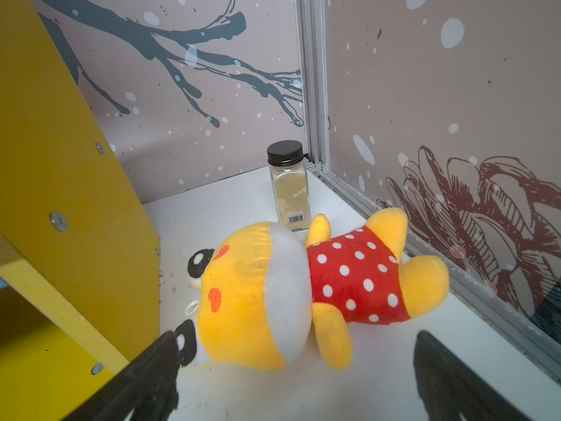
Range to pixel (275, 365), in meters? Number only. 0.167
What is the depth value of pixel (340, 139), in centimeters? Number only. 45.8
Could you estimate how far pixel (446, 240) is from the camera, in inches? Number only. 11.6
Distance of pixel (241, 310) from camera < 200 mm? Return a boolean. True
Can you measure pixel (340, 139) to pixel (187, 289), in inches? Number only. 14.2
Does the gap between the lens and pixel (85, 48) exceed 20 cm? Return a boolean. True
